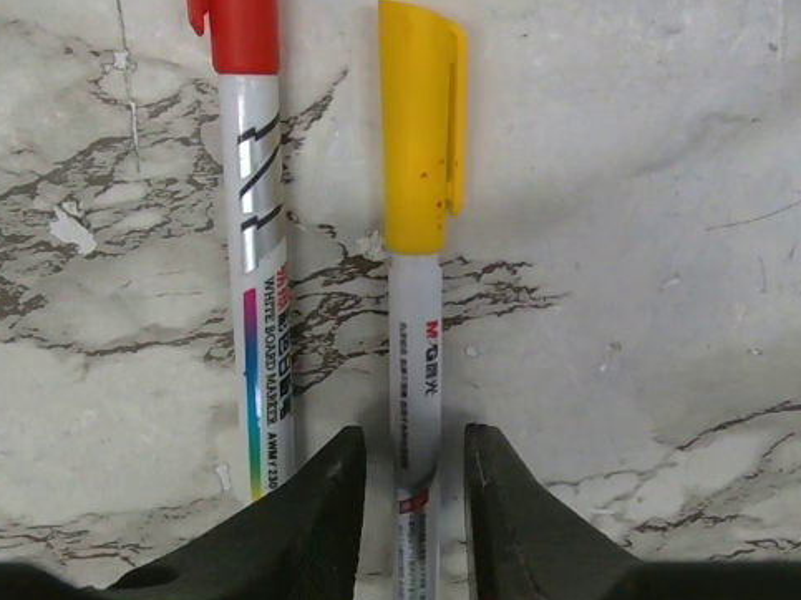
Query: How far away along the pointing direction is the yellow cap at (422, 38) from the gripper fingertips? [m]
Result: approximately 0.03 metres
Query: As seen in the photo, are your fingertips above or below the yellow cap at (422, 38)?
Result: below
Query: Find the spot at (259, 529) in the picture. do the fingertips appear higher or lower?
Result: higher
